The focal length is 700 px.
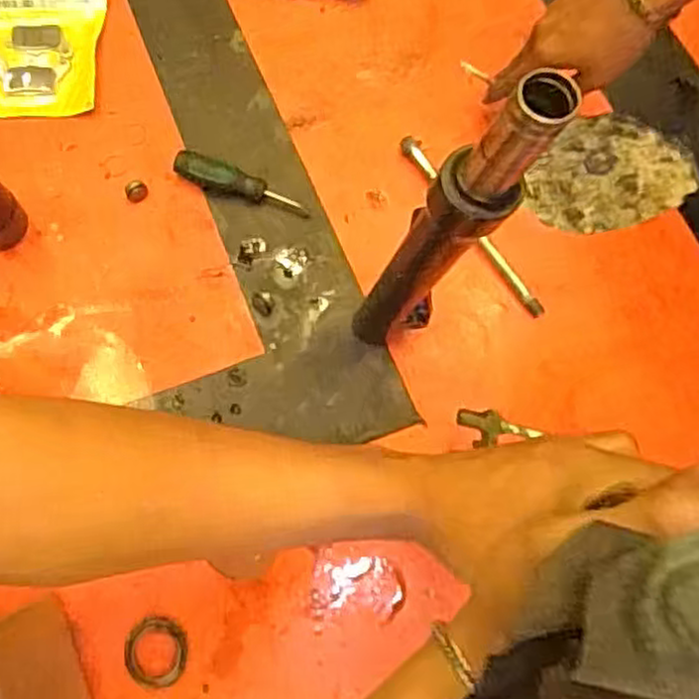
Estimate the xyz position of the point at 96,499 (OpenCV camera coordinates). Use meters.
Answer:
(-0.103, 0.060, 0.281)

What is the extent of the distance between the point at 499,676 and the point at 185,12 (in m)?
0.678

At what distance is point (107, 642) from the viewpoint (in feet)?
1.864

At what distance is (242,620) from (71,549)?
1.103 ft

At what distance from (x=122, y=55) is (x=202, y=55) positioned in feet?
0.277

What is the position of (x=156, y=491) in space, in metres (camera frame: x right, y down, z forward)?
(-0.081, 0.058, 0.294)

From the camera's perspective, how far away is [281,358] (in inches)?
25.04

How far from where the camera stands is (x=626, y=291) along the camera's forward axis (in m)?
0.681

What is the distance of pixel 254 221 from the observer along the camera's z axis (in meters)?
0.655

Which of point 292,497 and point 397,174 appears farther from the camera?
point 397,174

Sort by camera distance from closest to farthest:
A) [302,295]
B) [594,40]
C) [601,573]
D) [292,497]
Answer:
1. [601,573]
2. [292,497]
3. [594,40]
4. [302,295]

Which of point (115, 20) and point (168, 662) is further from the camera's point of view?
point (115, 20)

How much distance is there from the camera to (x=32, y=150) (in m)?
0.647

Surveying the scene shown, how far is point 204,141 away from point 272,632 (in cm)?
44.5

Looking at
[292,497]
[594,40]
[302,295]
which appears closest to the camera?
[292,497]

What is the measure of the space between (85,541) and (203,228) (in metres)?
0.413

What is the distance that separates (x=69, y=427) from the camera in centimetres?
27.9

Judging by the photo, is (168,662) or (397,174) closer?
(168,662)

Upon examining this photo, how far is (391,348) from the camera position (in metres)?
0.652

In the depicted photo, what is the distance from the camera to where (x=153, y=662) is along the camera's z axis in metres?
0.572

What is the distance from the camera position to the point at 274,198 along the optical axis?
0.656 metres

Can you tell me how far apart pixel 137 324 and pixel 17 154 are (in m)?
0.223

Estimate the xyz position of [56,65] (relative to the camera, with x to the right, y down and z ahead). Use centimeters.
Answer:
(-30.2, -29.3, 65.9)
